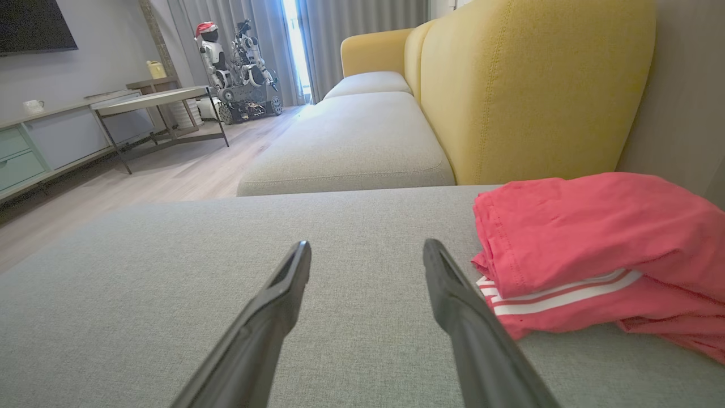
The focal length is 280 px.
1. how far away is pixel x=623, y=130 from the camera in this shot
Roughly 516mm.
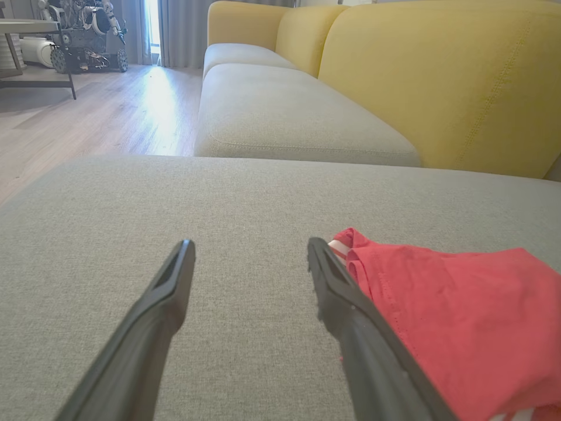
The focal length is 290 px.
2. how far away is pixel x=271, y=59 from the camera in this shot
Roughly 1860mm.
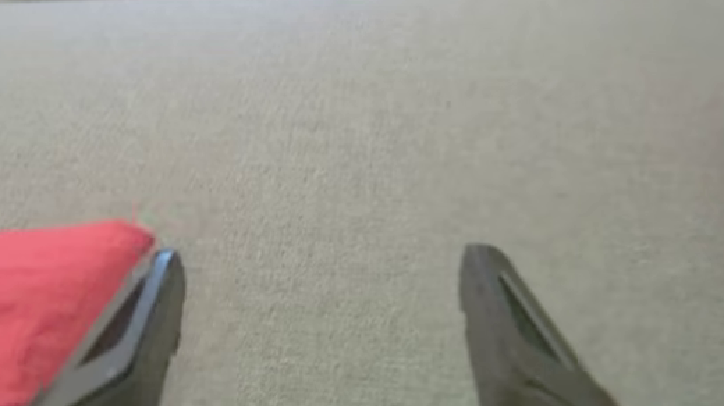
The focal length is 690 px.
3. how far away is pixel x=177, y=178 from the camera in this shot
Roughly 288mm.
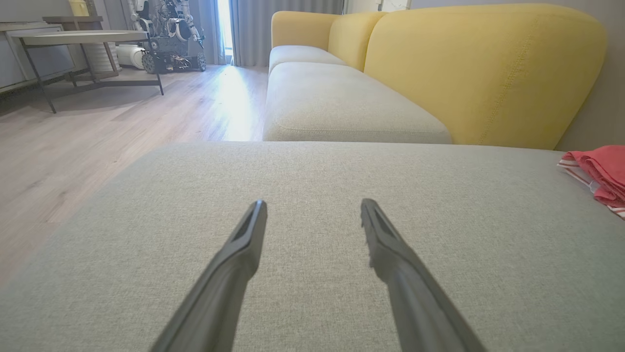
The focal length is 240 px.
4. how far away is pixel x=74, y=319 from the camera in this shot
Roughly 180mm.
